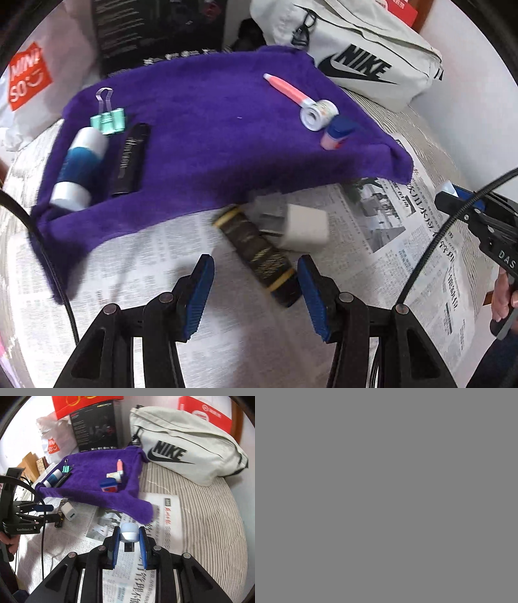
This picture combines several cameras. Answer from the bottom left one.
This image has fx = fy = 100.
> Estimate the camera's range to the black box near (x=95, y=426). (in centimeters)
~28.8 cm
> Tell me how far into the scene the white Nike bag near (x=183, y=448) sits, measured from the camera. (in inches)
~7.4 in
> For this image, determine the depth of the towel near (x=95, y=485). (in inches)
~9.6 in
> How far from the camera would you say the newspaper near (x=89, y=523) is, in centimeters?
~18.5 cm
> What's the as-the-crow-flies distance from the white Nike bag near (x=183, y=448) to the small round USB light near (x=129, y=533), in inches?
~9.2 in
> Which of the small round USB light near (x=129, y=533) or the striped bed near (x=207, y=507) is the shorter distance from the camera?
the small round USB light
